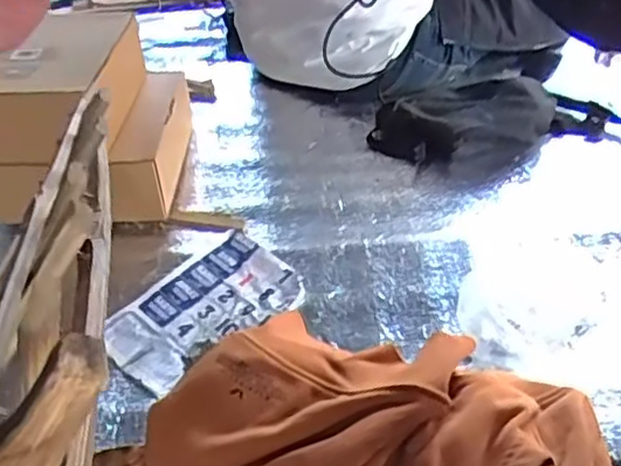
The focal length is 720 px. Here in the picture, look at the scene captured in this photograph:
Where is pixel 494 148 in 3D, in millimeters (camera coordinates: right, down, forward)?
(269, -124, 1056)

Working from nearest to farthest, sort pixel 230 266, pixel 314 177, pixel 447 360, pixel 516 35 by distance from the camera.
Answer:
1. pixel 447 360
2. pixel 230 266
3. pixel 314 177
4. pixel 516 35

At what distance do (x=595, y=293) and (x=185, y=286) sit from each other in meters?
0.498

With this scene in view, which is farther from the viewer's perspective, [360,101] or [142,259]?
[360,101]

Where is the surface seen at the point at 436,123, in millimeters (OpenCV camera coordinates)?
(189, -163, 1075)

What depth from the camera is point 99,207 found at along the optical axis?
1.124 ft

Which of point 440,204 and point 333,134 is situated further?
point 333,134

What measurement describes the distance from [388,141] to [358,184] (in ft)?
0.351

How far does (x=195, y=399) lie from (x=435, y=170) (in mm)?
593

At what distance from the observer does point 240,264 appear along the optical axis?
3.067 ft

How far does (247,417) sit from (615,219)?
626mm

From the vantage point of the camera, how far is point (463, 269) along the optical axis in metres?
0.886

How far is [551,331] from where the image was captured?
31.62 inches

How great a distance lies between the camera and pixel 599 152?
1071 mm

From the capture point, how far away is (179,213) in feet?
3.354

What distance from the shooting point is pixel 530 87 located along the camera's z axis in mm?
1106

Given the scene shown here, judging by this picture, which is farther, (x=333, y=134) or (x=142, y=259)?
(x=333, y=134)

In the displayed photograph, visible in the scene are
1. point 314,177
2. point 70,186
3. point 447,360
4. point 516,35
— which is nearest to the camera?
point 70,186

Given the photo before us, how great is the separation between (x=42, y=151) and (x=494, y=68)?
776 millimetres

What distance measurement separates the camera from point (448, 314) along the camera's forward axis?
2.775 feet

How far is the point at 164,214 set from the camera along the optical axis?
3.313 ft

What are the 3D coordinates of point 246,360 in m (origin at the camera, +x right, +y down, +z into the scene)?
(-0.052, 0.103, 0.581)

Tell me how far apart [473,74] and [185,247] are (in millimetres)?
616
